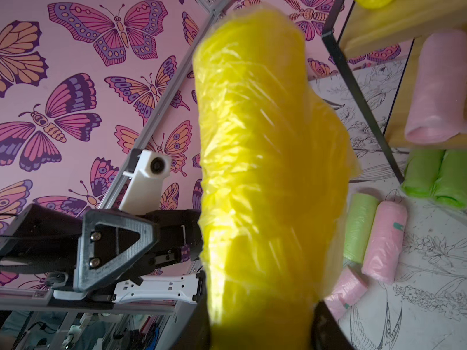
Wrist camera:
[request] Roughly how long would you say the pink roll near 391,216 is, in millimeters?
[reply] Approximately 139 mm.
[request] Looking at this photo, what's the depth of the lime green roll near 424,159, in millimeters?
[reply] Approximately 361 mm.
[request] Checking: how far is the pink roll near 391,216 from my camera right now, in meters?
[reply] Approximately 0.377 m.
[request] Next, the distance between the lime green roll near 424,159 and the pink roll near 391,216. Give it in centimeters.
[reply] Approximately 11.4 cm.
